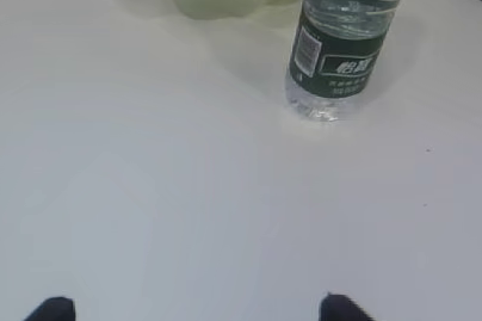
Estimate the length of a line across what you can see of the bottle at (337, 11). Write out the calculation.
Actual size ≈ 5.7 cm
Edge pixels: (303, 1), (387, 26)
Size in the image = sqrt((387 - 303)^2 + (26 - 1)^2) = 88 px
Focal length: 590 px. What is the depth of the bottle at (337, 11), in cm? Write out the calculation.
Distance from the camera = focal length * actual size / size in the image = 590 * 5.7 / 88 = 38.2 cm
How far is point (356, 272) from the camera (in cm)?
37.8
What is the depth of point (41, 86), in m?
0.464
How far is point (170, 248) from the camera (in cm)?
38.5
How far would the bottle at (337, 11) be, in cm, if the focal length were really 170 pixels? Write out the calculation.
Distance from the camera = focal length * actual size / size in the image = 170 * 5.7 / 88 = 11.0 cm
